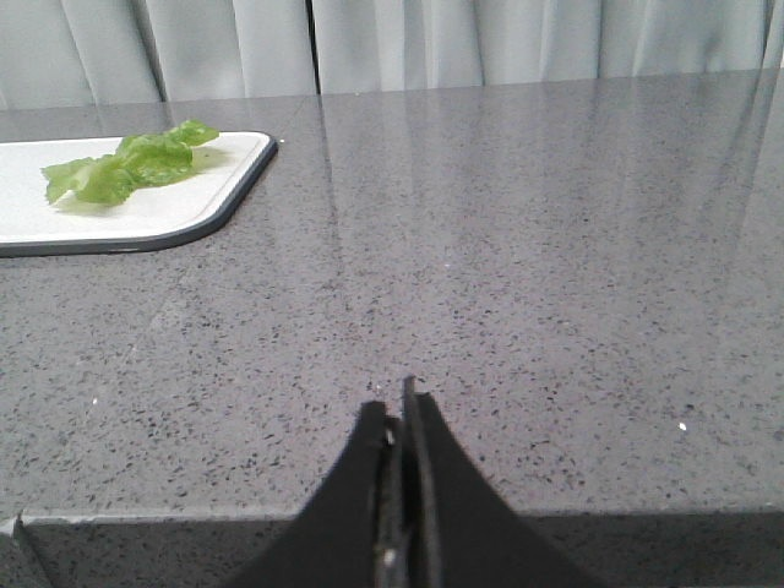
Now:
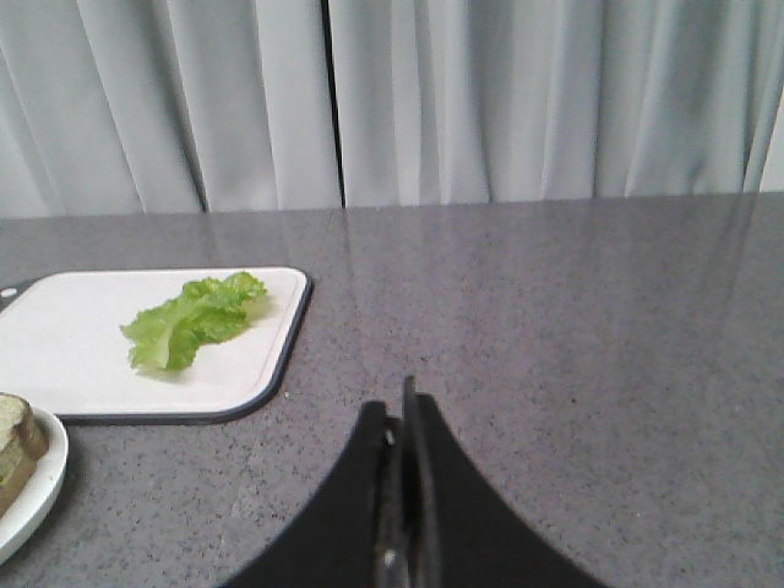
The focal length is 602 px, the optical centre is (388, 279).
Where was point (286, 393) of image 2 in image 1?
[235, 226]
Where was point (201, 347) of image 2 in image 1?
[137, 190]
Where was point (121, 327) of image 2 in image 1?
[42, 170]
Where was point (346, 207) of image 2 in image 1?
[321, 94]
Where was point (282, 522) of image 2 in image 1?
[216, 329]
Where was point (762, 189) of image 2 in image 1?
[782, 65]
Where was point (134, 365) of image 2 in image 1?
[53, 201]
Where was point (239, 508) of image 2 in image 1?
[161, 320]
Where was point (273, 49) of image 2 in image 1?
out of view
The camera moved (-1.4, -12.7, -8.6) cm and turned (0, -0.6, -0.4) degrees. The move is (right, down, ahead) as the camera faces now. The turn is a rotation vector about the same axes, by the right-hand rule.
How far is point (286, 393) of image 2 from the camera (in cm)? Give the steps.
In image 1: (235, 226)
Lens distortion: small
Corrected for the turn = (235, 226) rotated by (0, 0.6, 0.4) degrees = (242, 225)
Shift in y = 225 - 393 = -168 px
Pixels from centre = 225 - 279 = -54 px
Depth = (focal length · move down - pixels from centre · move ahead) / shift = (602 · (-12.7) - (-54) · (-8.6)) / (-168) = (-7645.4 - 464.4) / (-168) = -8109.8 / (-168) = 48.3 cm
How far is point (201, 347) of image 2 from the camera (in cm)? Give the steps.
In image 1: (137, 190)
Lens distortion: small
Corrected for the turn = (137, 190) rotated by (0, 0.6, 0.4) degrees = (145, 189)
Shift in y = 189 - 347 = -158 px
Pixels from centre = 189 - 279 = -90 px
Depth = (focal length · move down - pixels from centre · move ahead) / shift = (602 · (-12.7) - (-90) · (-8.6)) / (-158) = (-7645.4 - 774) / (-158) = -8419.4 / (-158) = 53.3 cm
